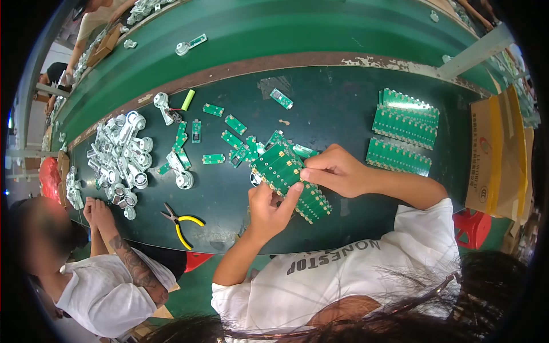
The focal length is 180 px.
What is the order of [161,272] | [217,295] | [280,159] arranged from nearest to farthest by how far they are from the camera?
[280,159] < [217,295] < [161,272]

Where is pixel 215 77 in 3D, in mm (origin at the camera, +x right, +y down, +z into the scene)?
(-138, -208, 350)

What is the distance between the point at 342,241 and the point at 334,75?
14.06 inches

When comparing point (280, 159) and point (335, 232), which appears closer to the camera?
point (280, 159)

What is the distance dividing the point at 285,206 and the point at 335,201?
0.143 m

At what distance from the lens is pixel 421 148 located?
0.307 m

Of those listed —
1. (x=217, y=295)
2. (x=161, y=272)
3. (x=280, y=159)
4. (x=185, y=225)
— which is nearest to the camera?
(x=280, y=159)

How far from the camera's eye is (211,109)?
1.144 feet

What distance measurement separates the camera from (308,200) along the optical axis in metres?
0.277

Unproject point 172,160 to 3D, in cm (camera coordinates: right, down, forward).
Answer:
(-23.9, -1.8, 35.8)

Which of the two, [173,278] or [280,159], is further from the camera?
[173,278]

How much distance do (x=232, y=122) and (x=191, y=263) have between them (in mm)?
727

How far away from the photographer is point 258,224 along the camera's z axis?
0.818 feet

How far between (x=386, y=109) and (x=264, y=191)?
0.939ft

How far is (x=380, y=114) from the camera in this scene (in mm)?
294

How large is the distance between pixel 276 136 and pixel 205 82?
8.59 inches

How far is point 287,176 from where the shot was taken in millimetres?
236

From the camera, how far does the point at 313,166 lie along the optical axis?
230 millimetres

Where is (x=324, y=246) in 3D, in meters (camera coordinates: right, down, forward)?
(0.105, 0.168, 0.346)

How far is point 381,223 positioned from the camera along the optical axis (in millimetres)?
322

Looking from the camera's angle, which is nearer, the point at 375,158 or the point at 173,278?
the point at 375,158

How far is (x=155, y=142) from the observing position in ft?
1.214

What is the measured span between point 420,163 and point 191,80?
568 millimetres
